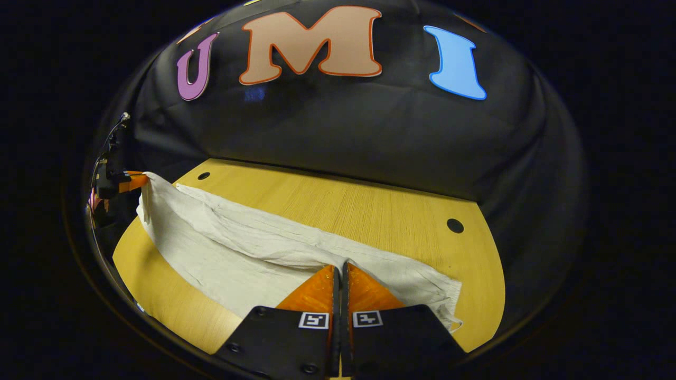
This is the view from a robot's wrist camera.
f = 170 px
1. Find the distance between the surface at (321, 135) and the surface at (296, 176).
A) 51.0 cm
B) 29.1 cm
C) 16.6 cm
C
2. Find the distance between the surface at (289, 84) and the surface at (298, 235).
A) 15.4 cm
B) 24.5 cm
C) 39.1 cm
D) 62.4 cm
C
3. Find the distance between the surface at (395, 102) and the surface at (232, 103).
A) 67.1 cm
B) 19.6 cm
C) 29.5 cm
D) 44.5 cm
D
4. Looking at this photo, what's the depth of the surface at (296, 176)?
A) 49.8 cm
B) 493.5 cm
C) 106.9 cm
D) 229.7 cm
A
